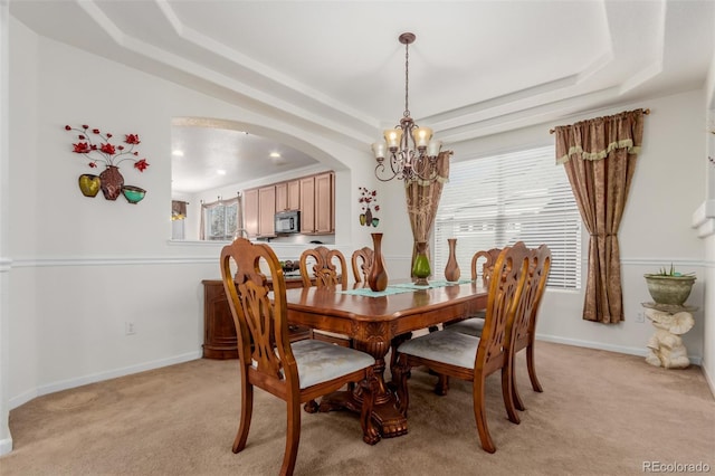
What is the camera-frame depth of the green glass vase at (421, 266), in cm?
264.1
